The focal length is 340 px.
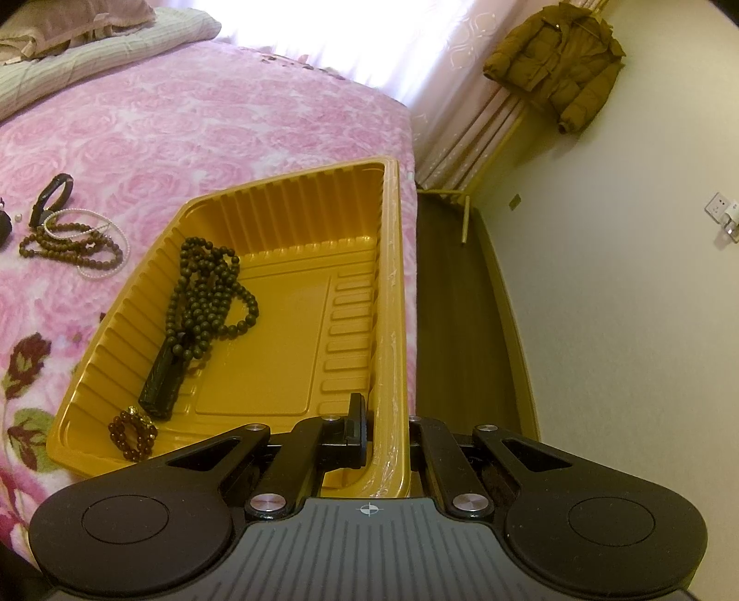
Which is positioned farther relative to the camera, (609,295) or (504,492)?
(609,295)

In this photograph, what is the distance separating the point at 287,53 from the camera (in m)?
1.385

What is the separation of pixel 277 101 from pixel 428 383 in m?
0.987

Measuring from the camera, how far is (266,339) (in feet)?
0.777

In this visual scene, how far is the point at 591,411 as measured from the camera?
0.918 meters

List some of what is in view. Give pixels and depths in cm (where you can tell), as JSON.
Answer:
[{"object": "white wall socket", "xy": [718, 209]}, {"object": "brown padded jacket", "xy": [559, 64], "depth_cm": 112.6}]

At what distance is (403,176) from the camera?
2.148 feet

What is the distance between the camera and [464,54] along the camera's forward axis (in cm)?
131.8

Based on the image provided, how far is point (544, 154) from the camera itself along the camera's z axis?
1.567 metres

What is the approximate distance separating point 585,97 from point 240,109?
1.559m

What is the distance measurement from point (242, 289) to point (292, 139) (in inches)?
17.16

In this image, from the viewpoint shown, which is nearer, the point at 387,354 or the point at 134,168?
the point at 387,354

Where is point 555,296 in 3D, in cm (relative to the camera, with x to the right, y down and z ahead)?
(75.5, -9.5, 125.6)

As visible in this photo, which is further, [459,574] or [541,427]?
[541,427]

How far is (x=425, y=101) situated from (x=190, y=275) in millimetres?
1776

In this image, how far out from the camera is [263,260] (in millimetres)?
304

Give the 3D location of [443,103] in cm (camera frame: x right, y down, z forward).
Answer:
(39.2, -115.5, 155.2)

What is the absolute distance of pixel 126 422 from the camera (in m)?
0.178
